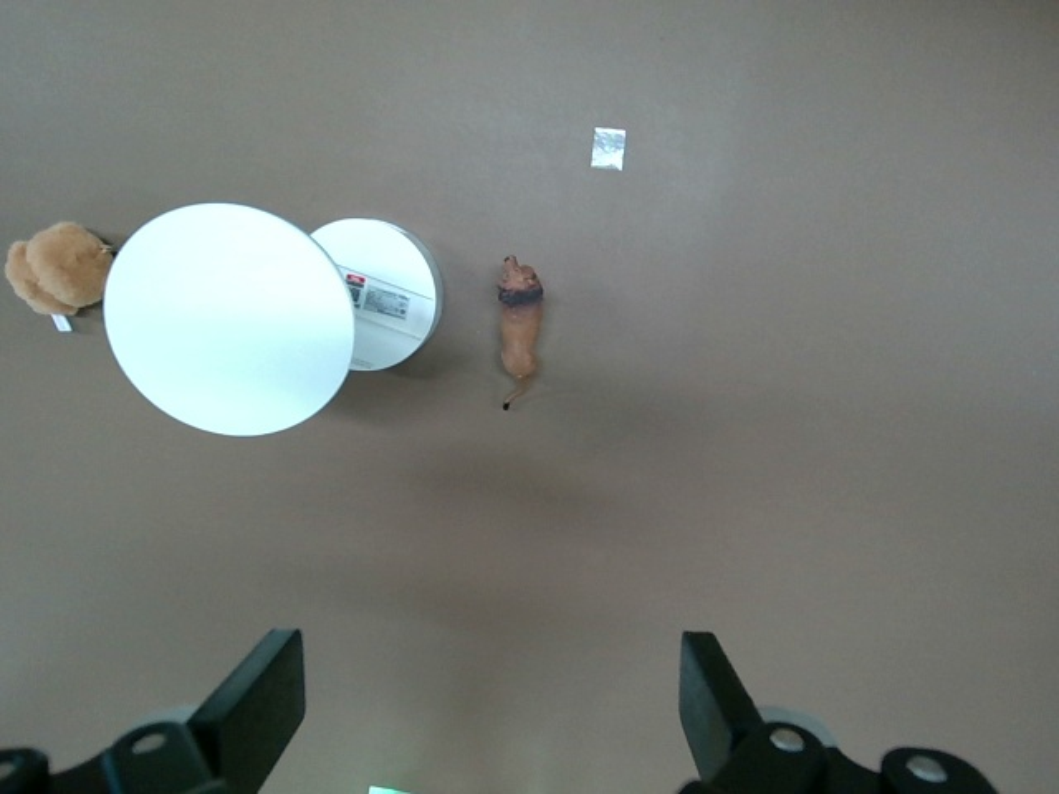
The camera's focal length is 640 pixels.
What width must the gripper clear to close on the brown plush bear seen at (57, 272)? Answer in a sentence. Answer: A gripper closing on the brown plush bear seen at (57, 272) needs an opening of about 78 millimeters.
